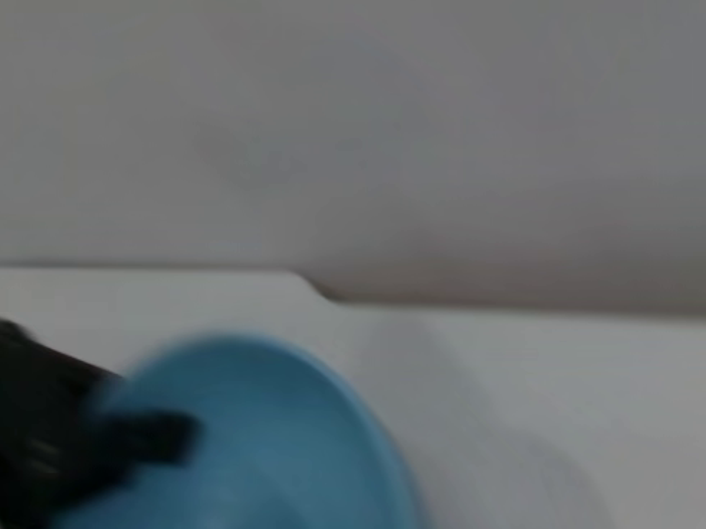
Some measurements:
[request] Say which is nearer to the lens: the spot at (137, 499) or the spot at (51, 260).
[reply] That's the spot at (137, 499).
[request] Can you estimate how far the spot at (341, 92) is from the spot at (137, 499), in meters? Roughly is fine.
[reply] About 0.20 m, straight-line.
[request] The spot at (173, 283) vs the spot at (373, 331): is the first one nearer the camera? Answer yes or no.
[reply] no
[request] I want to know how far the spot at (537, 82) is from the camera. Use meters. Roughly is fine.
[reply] The camera is 0.35 m from the spot at (537, 82).
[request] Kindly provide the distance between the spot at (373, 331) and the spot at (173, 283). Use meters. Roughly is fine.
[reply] I'd say 0.19 m.
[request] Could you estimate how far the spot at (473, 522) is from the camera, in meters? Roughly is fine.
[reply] 0.35 m or so.
